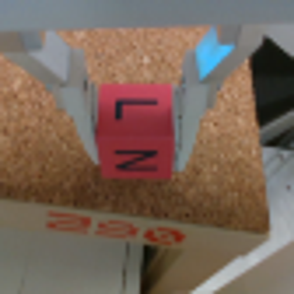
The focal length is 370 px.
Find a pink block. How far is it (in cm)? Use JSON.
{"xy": [134, 131], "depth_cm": 18.7}
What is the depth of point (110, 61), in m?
0.254
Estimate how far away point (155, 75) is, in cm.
25.6
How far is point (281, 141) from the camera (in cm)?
99.1
